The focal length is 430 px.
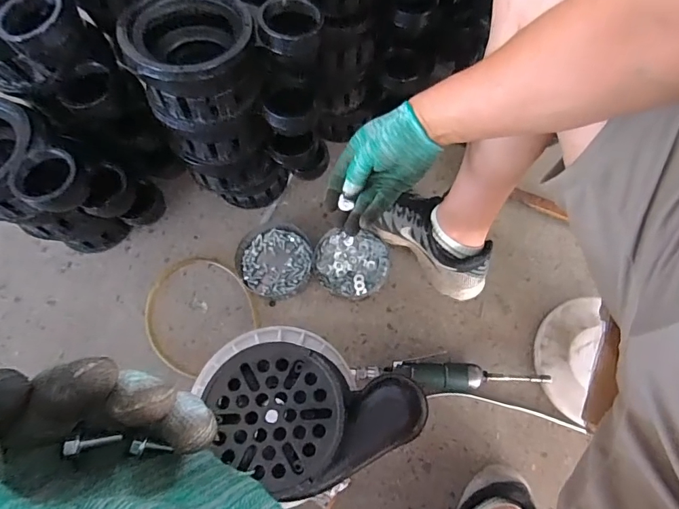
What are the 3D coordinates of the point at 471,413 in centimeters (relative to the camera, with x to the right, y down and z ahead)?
(21.3, 25.6, 66.4)

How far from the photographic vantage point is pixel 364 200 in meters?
0.526

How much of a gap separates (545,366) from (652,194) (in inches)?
14.78

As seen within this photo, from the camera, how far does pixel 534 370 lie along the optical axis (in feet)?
2.191

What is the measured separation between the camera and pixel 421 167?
49.0 cm

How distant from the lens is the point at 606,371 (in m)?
0.447

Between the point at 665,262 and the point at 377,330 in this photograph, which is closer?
the point at 665,262

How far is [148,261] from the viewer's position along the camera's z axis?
0.804 metres

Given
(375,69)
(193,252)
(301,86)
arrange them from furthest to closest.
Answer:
(193,252) > (375,69) > (301,86)

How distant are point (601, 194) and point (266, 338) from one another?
0.409 m

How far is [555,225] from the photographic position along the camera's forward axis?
74.3 centimetres

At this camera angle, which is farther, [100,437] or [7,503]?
[100,437]

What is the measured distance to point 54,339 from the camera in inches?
30.14

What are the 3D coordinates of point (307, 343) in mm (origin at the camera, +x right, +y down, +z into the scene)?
(-37, 105, 511)

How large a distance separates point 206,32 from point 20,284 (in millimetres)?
563

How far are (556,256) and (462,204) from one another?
257mm

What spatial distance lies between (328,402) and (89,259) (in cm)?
60.1

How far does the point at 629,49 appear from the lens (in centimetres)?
28.6

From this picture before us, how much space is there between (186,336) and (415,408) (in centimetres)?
45.2

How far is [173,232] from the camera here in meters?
0.816

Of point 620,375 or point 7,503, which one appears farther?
point 620,375

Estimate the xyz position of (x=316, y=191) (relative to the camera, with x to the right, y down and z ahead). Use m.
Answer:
(-0.041, -0.121, 0.819)

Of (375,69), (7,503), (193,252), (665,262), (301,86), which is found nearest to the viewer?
(7,503)
